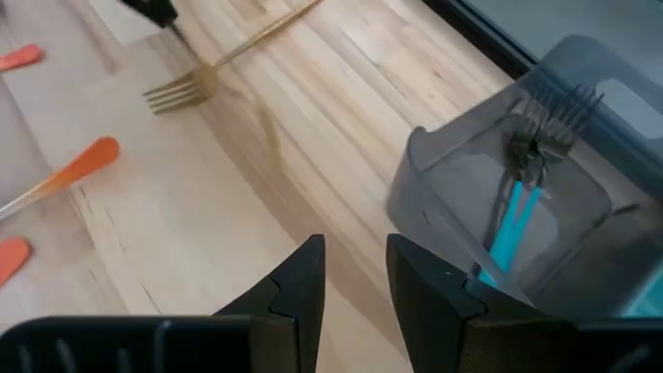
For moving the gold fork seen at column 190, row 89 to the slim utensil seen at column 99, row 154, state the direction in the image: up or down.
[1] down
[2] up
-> [1]
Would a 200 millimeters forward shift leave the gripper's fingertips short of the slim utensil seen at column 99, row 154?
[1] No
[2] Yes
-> [1]
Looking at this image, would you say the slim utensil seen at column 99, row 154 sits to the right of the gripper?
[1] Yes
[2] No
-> [2]
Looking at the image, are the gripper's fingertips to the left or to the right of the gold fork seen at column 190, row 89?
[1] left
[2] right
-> [2]
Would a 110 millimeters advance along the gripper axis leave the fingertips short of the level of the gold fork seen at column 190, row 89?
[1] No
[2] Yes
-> [2]
